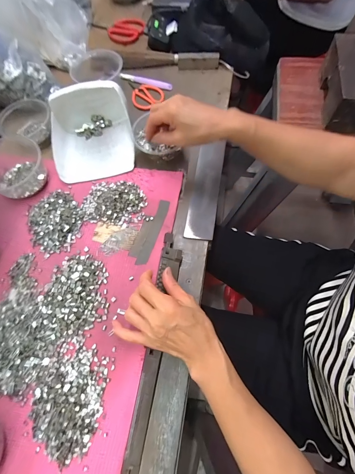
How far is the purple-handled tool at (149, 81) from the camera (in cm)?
56.9
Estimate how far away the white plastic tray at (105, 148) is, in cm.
45.7
